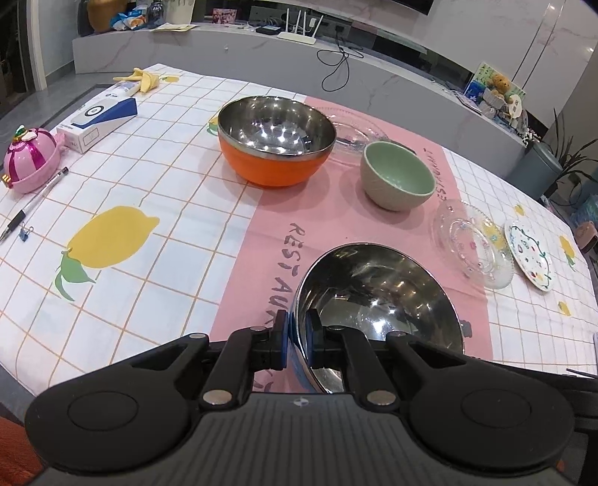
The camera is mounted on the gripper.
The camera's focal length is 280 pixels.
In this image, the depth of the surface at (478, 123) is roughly 123.7 cm.
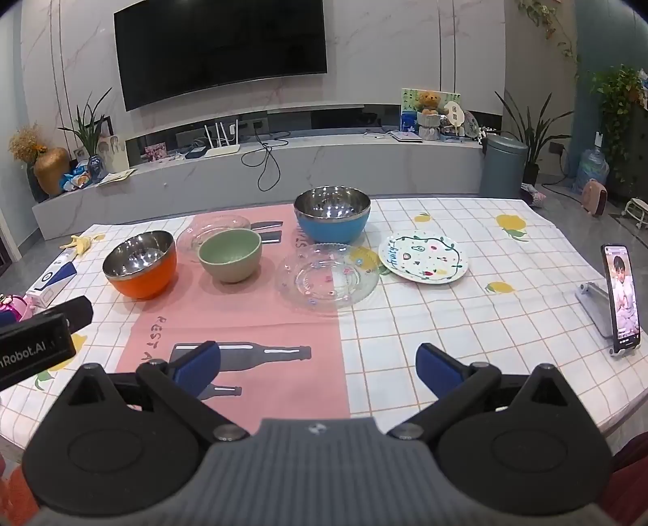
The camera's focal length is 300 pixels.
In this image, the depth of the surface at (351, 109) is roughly 164.5 cm.
